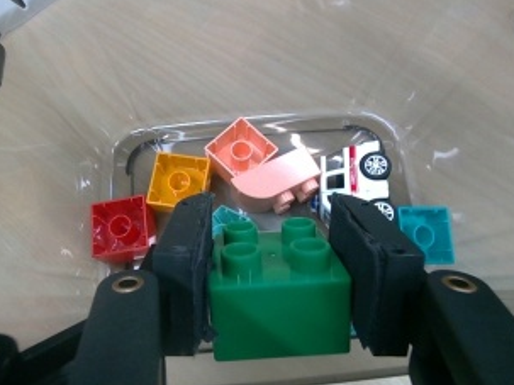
Input: Swinging the camera right or left: which one points it more away from the red block at 122,228?
Output: right
Input: If depth keying removed only the more distant of the green block at 280,295 and the white toy car, would the white toy car stay in the picture?
Output: no
Input: After an up-down flip of the picture, where would the red block at 122,228 sit relative to the green block at 280,295: left or right?
Output: left
Input: If you swept your eyes down from the top edge of the picture, which of the yellow block at 178,178 or the green block at 280,295 would you come to first?
Output: the yellow block
Input: If the teal block at 424,233 and the yellow block at 178,178 swapped places, would the teal block at 424,233 end up farther right in the picture?
Output: no
Input: Does `assert z(the yellow block at 178,178) <= z(the green block at 280,295)` pass, with z the distance along the camera's optical axis?
Output: no
